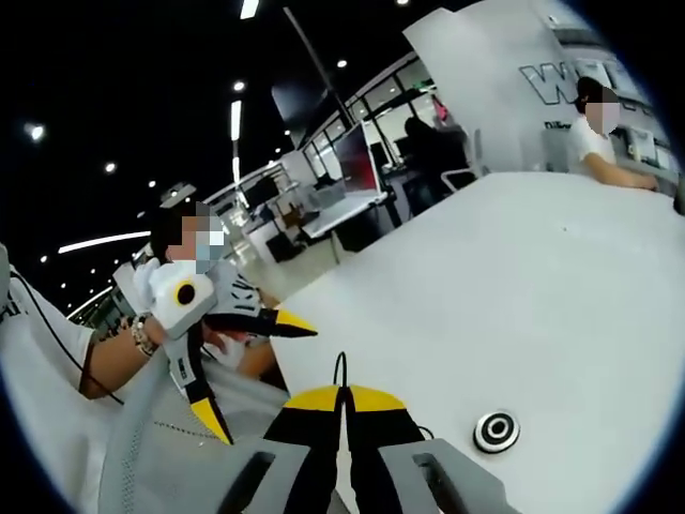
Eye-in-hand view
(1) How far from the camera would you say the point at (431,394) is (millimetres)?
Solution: 209 mm
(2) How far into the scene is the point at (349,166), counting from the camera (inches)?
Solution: 30.4 in
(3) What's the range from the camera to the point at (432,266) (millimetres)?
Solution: 424 mm
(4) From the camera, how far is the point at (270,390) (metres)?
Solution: 0.294 m
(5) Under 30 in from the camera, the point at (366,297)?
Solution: yes
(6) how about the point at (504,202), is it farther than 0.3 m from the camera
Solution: yes
